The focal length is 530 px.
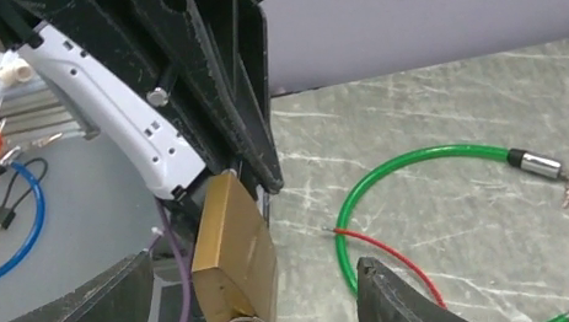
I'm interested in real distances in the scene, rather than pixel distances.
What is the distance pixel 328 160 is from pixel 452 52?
0.264 m

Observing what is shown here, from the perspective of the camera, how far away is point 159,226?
71.1 centimetres

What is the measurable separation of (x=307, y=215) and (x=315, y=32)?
0.911 ft

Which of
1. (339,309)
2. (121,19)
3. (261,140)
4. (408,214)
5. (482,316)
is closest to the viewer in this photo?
(121,19)

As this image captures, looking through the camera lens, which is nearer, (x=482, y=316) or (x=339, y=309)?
(x=482, y=316)

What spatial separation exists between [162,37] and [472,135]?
576 mm

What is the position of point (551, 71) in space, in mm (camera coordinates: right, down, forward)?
(352, -117, 721)

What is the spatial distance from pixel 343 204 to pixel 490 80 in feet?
0.900

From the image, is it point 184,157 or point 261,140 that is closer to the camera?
point 261,140

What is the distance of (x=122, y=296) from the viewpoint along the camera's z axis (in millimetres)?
121

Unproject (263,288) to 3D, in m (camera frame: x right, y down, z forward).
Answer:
(-0.007, 0.041, 0.169)

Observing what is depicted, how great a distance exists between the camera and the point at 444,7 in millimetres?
757

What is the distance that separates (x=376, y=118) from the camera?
746mm

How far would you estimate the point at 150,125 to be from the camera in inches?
20.58

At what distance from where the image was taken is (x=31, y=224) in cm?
77.6

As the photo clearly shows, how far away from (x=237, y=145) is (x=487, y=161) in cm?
52.6

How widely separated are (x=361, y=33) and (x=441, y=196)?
0.916 feet

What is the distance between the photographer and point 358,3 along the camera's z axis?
2.462 feet

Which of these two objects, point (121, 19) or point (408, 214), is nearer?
point (121, 19)

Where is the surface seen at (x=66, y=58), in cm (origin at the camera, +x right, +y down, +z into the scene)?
(-19.3, -9.1, 47.5)

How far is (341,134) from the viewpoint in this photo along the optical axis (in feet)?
2.436

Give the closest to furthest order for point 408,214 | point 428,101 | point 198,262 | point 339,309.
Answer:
point 198,262, point 339,309, point 408,214, point 428,101

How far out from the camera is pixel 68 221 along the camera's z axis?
764mm
